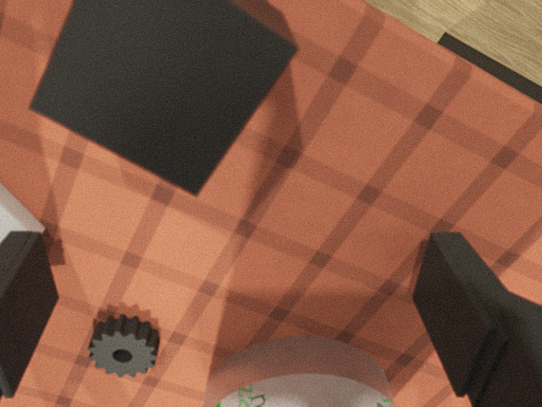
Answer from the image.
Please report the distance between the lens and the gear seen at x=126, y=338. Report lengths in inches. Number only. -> 6
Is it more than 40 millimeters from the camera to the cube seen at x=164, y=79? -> yes
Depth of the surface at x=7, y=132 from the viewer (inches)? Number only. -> 4
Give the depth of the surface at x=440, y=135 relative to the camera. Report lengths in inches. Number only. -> 5
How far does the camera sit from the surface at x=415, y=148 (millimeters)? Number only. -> 120
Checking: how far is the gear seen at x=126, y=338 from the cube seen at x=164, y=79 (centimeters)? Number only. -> 10
